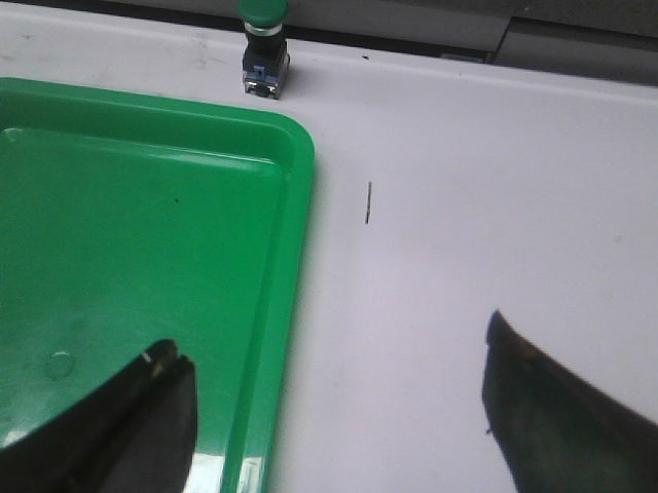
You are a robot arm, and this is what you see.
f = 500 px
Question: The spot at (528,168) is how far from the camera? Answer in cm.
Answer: About 41.0 cm.

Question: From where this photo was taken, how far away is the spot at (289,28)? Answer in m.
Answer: Roughly 0.469 m.

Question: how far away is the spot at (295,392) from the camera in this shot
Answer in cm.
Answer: Around 30.3 cm.

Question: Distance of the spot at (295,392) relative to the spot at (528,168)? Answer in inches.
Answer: They're about 10.1 in apart.

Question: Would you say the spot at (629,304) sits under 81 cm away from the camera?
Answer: Yep

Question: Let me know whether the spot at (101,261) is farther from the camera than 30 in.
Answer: Nope

